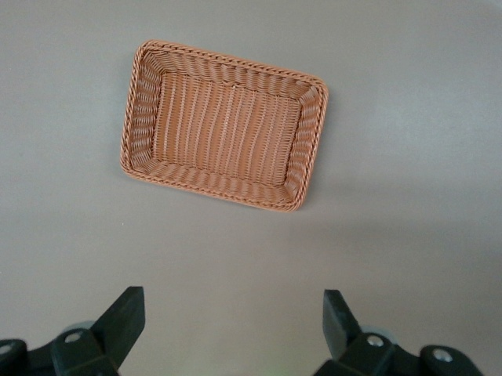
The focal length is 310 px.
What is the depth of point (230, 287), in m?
0.640
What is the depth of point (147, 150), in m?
0.594
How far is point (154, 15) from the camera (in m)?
0.564
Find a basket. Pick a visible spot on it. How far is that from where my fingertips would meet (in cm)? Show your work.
Where the fingertips would meet: at (234, 306), depth ≈ 16.4 cm
Basket: at (220, 125), depth ≈ 59.2 cm
Forward = object depth - fingertip depth = 59.2 - 16.4 = 42.8 cm
Right of the fingertips ≈ -5.3 cm
Down from the fingertips ≈ -19.0 cm
Straight-line distance = √(forward² + right² + down²) = √(42.8² + (-5.3)² + (-19.0)²) = 47.1 cm
